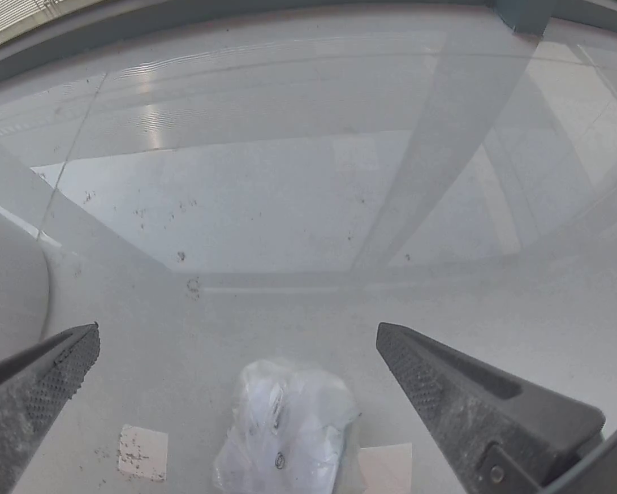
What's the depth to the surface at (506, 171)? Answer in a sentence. The camera is 25.4 cm from the surface at (506, 171).
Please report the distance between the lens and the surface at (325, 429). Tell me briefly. 13.2 cm or so.
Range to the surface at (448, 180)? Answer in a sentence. It's roughly 25.1 cm from the lens.
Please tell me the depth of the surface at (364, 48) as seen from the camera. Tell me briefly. About 31.5 cm.
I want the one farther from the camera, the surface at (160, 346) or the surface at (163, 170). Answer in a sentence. The farther one is the surface at (163, 170).
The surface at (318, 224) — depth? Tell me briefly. 23.9 cm or so.
